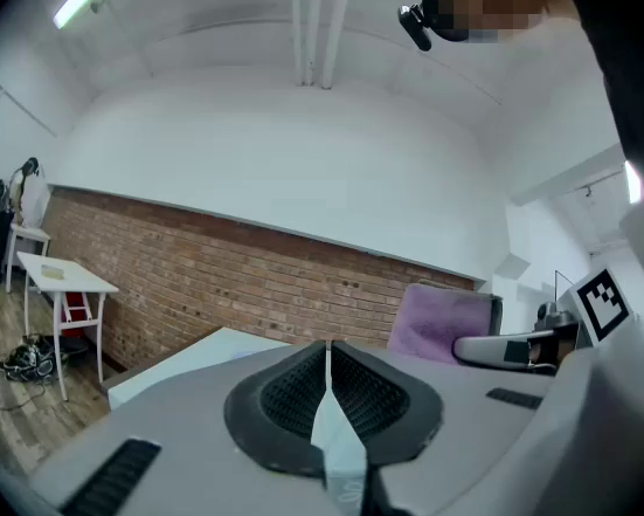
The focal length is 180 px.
How far is the surface at 249,300 located from the brick wall at 244,270? Tell me briefly.
About 18.5 cm apart.
Give me the range from the camera to the surface at 361,332. Tell me briefly.
108.5 cm.
Is the surface at 469,124 more remote from the camera than the brick wall at 244,270?
yes
Camera-to-surface at 365,335 range? Tell me briefly.
I'd estimate 108.5 cm.
whats closer to the camera the surface at 427,153 or the surface at 249,300
Tell me briefly.
The closer one is the surface at 249,300.
Looking at this photo, what's the depth of the surface at 406,222? Tell me briefly.
Looks like 108.2 cm.
In this image, is the surface at 168,289 over 200 cm away from the camera?
no
What's the as-the-crow-flies distance from the surface at 168,289 to the surface at 361,332? Tell me briefly.
Somewhere around 132.4 cm.
